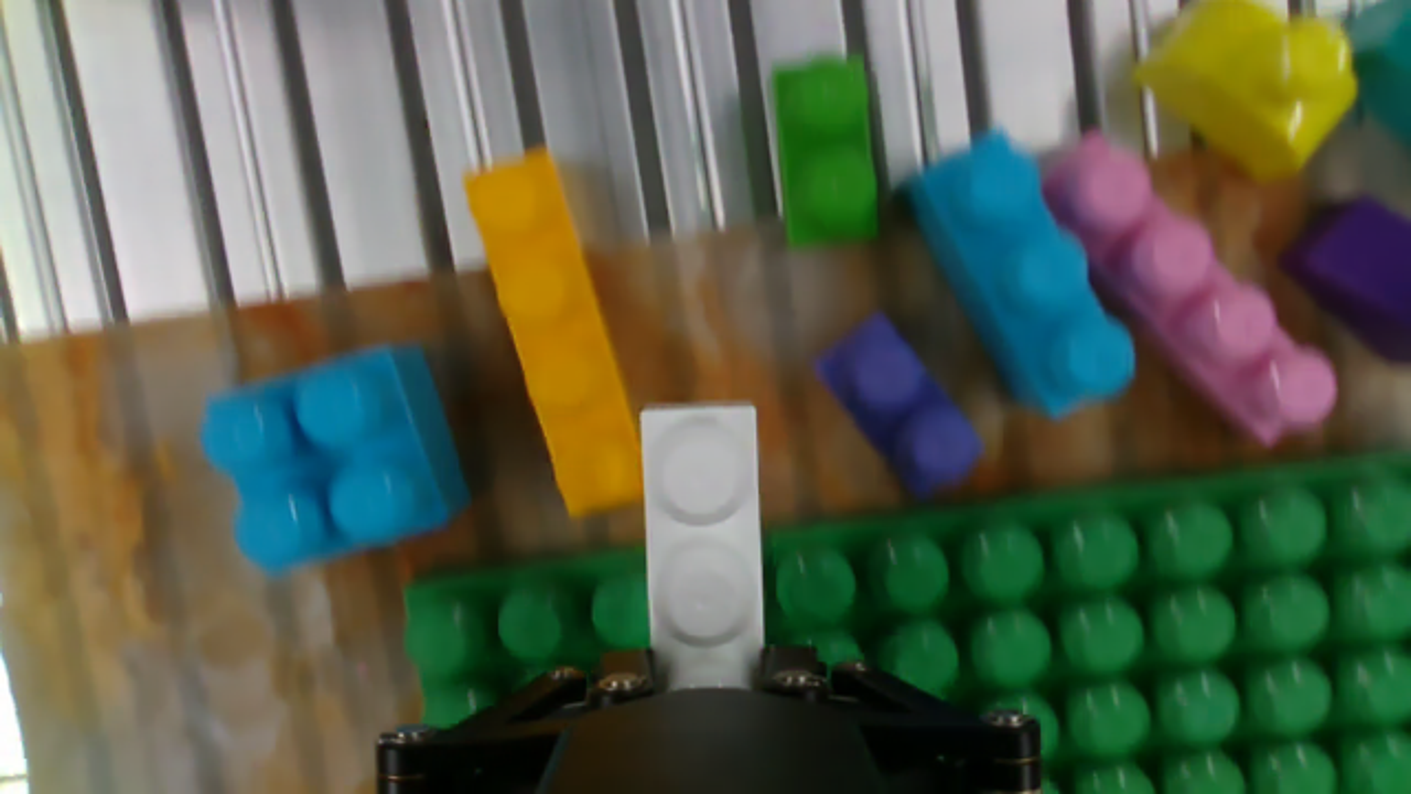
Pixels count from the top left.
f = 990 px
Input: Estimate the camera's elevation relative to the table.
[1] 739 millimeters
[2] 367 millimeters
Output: 2
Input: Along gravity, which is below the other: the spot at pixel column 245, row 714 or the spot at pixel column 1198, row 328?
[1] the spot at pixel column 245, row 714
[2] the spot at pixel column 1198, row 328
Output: 1
